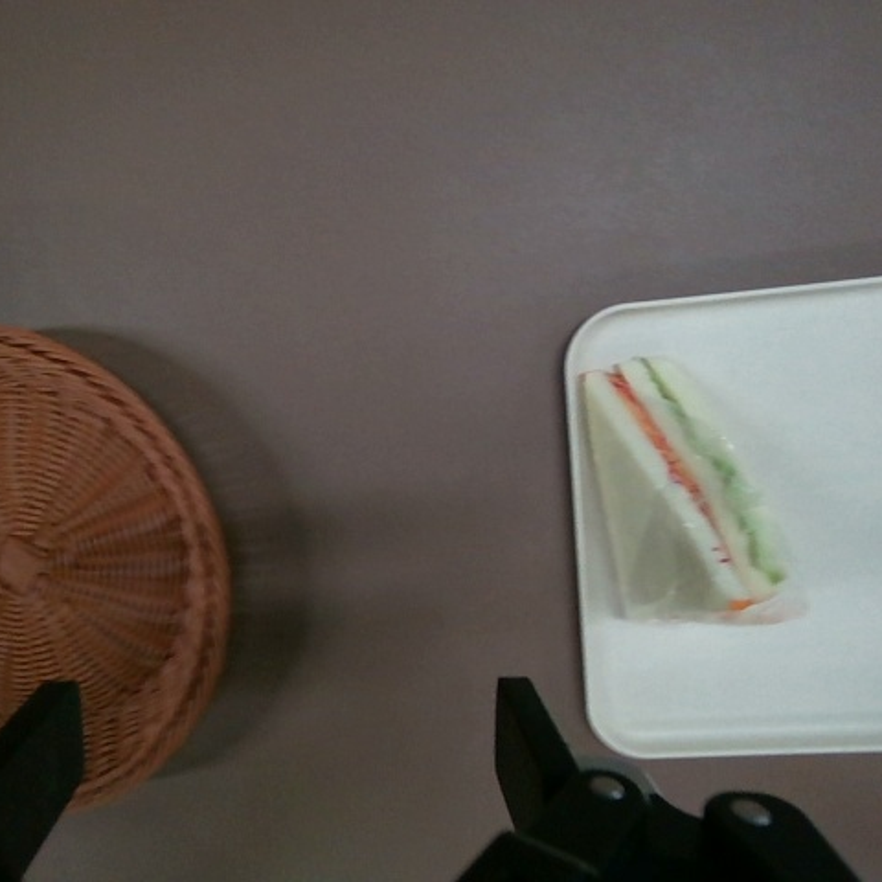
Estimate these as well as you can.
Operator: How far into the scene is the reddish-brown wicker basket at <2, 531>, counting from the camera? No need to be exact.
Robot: 44cm
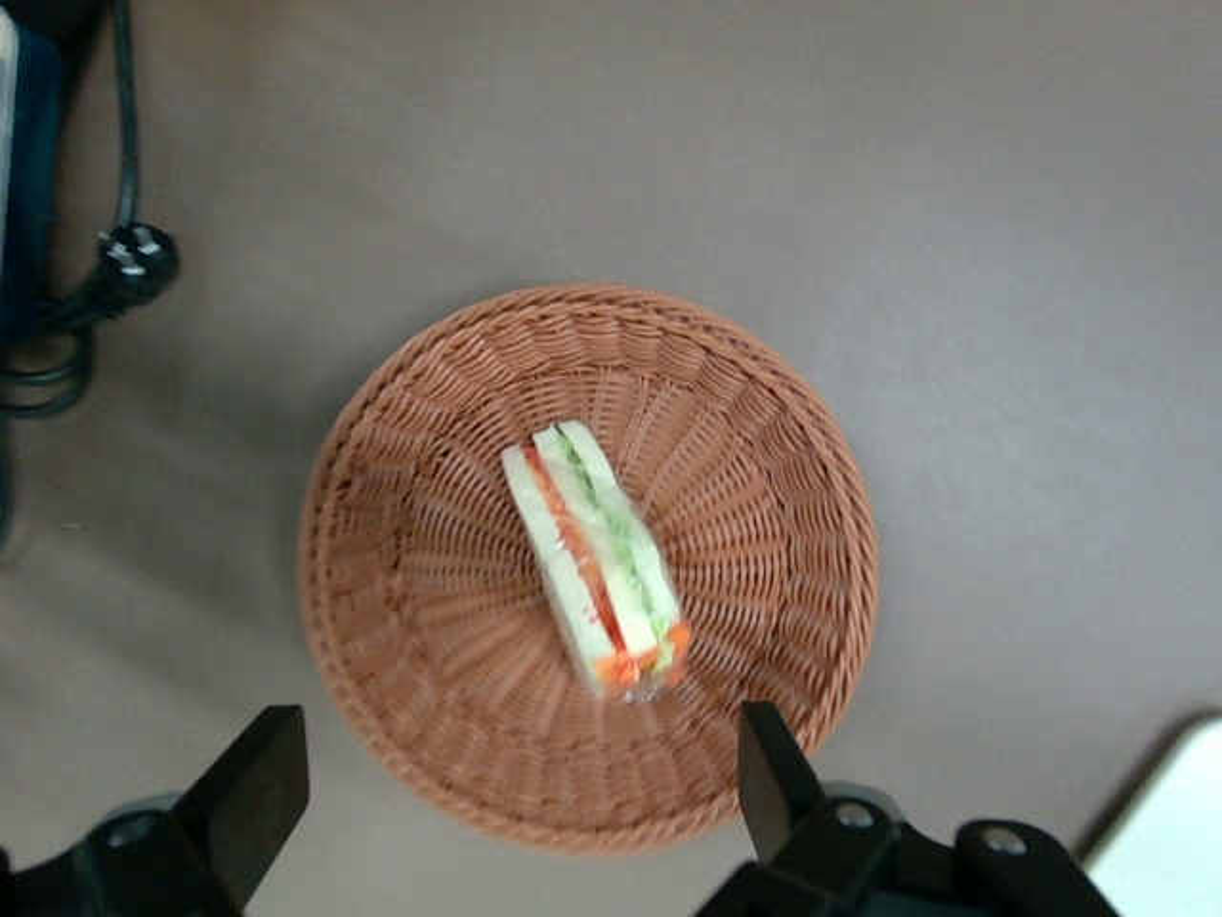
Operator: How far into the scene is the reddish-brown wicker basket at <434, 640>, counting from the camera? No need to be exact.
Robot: 42cm
